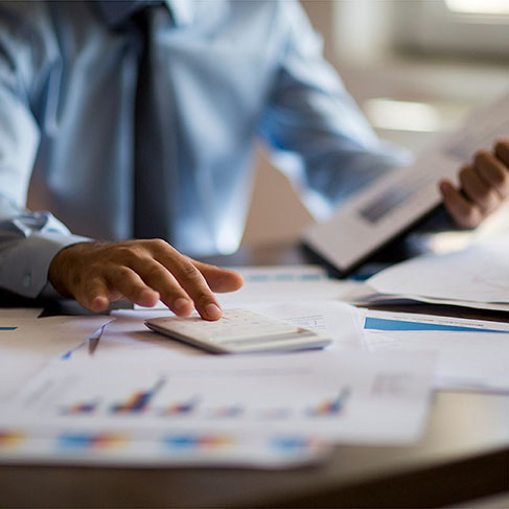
The dark necktie at (147,141) — depth, in feet? Number only.
4.7
I want to know how far the white calculator at (239,332) is from the camera. [feet] Number only.
2.7
I'd like to know which is nearer the camera: the surface at (247,356) or the surface at (440,228).
surface at (247,356)
Kindly provide the distance between the surface at (54,161) and the dark necktie at (147,141). [feet] Number only.
0.6
